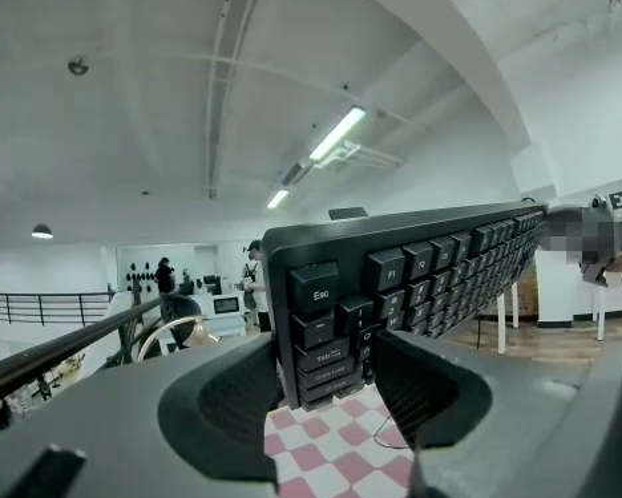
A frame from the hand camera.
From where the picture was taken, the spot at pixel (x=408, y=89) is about 6.8 feet away.
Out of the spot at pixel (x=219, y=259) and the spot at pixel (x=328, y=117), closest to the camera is the spot at pixel (x=328, y=117).
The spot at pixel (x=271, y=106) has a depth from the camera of 8.4 feet.
